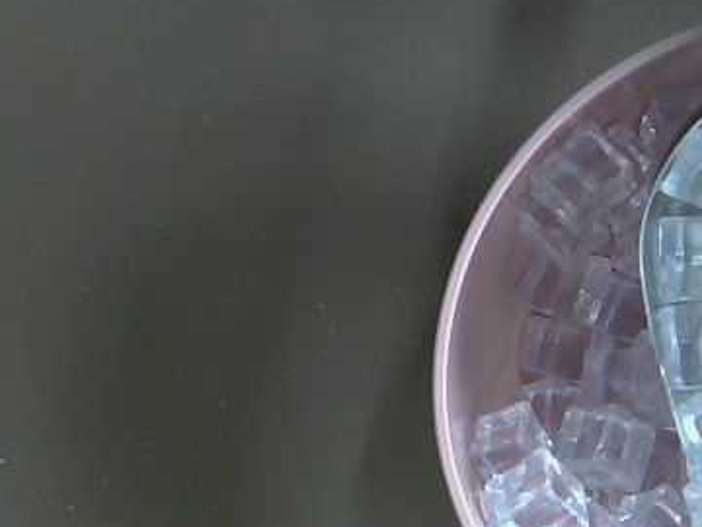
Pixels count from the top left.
What's the z-distance of pixel (334, 393) from the camera (centimetres)? Digits only. 34.6
Are the camera and pixel (615, 90) separated by more than 37 centimetres? no
What distance is pixel (351, 123) from the camera at (centimetres)? Digits only. 34.9
